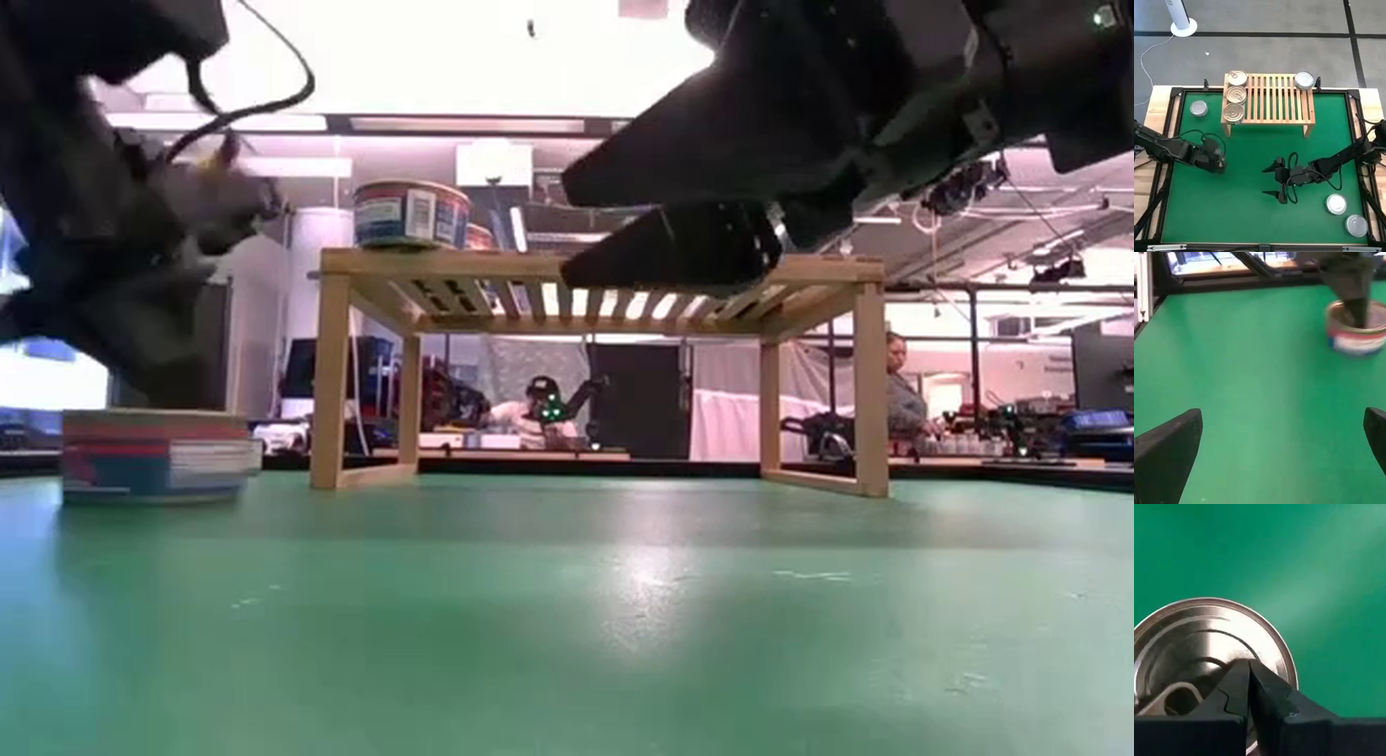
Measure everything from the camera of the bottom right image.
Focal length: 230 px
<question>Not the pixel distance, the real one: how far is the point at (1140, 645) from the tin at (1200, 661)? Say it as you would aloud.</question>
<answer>one inch</answer>
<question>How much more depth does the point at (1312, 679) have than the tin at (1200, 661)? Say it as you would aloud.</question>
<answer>two inches</answer>
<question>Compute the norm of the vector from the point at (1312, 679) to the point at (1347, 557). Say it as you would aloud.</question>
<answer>four inches</answer>
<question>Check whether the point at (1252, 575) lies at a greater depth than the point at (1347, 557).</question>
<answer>no</answer>
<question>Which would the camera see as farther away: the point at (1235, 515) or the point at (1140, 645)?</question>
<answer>the point at (1235, 515)</answer>
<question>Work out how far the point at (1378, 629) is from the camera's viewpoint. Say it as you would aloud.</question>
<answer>seven inches</answer>
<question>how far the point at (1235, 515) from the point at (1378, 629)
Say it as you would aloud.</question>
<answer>five inches</answer>
